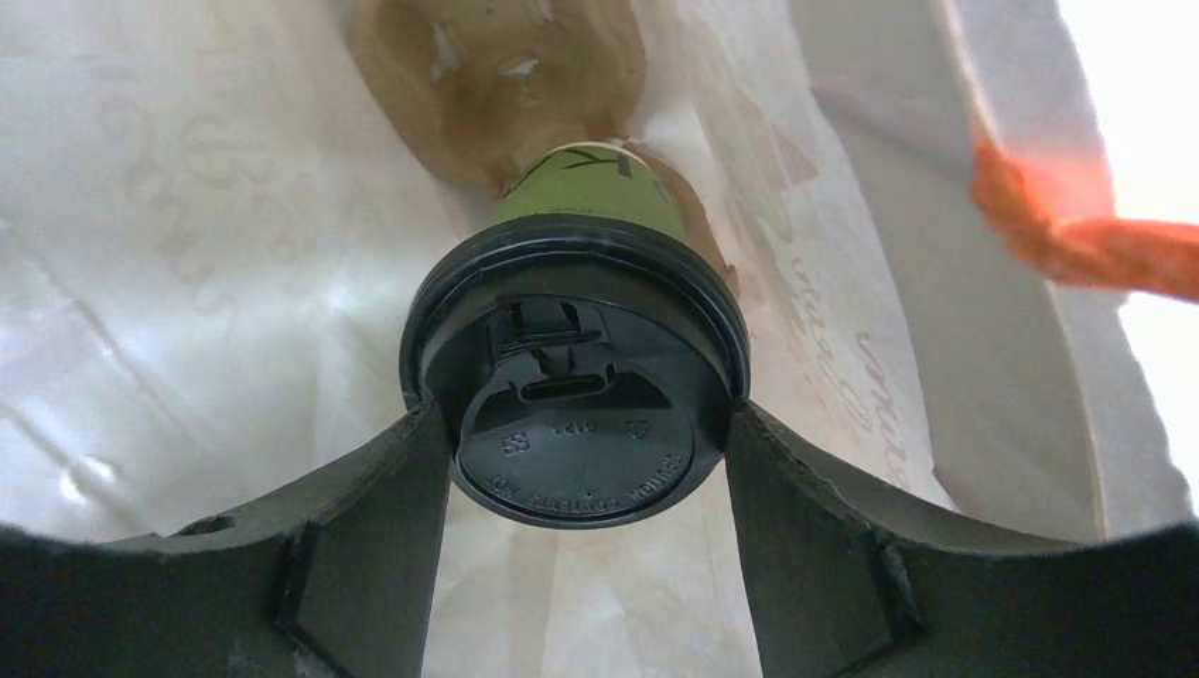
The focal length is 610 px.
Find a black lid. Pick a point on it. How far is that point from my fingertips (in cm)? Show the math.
Where the fingertips would meet: at (590, 410), depth ~ 15.0 cm
Black lid: at (576, 346), depth ~ 13.0 cm
Ahead = object depth - fingertip depth = 13.0 - 15.0 = -2.0 cm
Right of the fingertips ~ -0.3 cm
Down from the fingertips ~ -1.6 cm
Straight-line distance = sqrt(ahead**2 + right**2 + down**2) = sqrt((-2.0)**2 + (-0.3)**2 + (-1.6)**2) = 2.6 cm
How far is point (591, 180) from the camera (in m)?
0.170
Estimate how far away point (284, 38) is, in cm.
25.5
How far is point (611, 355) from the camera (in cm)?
13.2
